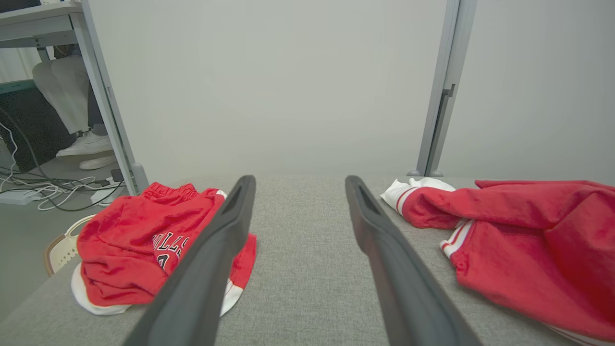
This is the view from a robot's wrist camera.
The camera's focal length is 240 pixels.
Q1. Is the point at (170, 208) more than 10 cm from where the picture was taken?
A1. Yep.

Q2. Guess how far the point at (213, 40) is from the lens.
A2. Somewhere near 63.9 cm.

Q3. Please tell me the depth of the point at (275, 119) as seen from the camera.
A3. Estimated at 71.9 cm.

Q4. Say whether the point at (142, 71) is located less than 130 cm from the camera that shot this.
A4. Yep.

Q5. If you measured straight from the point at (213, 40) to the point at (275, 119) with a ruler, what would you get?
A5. ~26.9 cm

